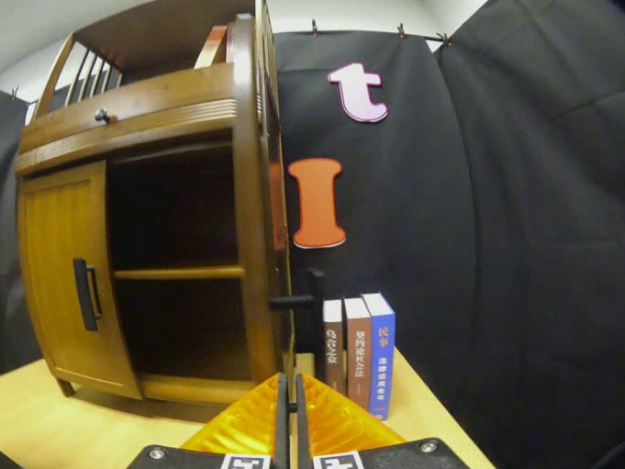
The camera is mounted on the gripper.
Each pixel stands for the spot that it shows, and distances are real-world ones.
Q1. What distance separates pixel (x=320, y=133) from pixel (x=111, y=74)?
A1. Close to 0.876 m.

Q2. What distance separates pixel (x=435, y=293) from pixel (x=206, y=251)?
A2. Close to 0.761 m.

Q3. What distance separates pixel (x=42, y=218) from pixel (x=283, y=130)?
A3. Close to 0.768 m.

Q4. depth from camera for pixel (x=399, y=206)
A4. Roughly 0.928 m from the viewpoint.

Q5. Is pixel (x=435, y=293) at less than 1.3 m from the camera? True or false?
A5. True

